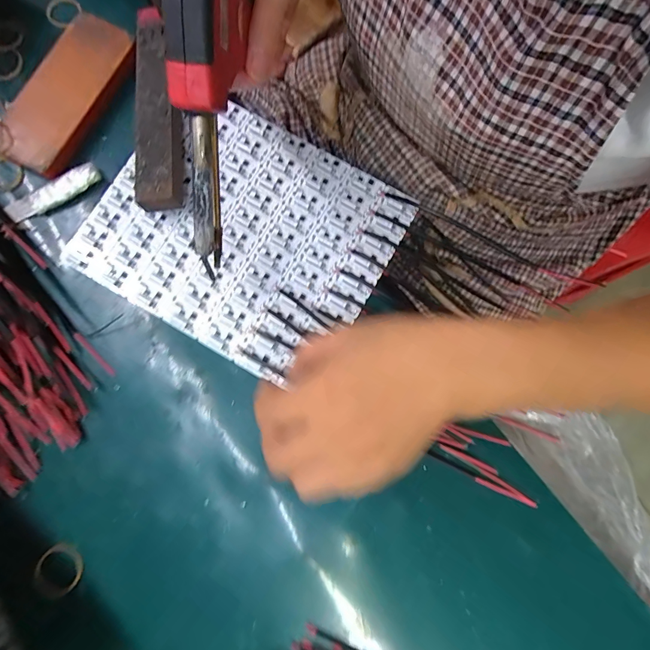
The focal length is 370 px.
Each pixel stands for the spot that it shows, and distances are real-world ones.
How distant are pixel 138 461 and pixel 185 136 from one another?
0.28m

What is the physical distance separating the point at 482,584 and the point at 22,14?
638mm

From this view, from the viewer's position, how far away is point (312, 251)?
31.5 centimetres

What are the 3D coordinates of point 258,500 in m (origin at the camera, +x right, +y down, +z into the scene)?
(-0.051, 0.137, 0.286)

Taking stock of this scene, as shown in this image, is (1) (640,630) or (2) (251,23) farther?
(1) (640,630)

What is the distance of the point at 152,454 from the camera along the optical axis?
0.29 metres

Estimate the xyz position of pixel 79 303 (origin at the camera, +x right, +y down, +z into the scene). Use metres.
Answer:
(-0.206, -0.018, 0.309)

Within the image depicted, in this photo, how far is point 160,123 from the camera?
303 millimetres

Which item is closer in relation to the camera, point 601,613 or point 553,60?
point 553,60

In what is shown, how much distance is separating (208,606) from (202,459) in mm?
104

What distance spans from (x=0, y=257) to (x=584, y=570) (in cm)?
52.6

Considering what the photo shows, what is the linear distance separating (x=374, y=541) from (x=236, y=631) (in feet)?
0.39

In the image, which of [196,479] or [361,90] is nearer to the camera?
[196,479]

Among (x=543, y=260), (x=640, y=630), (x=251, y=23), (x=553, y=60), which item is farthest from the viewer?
(x=543, y=260)

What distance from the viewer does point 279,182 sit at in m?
0.33

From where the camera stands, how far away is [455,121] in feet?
0.80

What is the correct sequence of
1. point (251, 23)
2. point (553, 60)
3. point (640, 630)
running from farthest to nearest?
point (640, 630) → point (251, 23) → point (553, 60)

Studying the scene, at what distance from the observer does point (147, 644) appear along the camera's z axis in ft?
0.89

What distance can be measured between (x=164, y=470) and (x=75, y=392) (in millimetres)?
95

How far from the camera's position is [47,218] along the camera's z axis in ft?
1.04

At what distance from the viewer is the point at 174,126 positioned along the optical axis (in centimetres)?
31.1

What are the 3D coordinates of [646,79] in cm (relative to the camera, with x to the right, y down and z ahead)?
(14.3, -11.0, 16.4)

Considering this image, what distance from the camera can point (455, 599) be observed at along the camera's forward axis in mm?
280
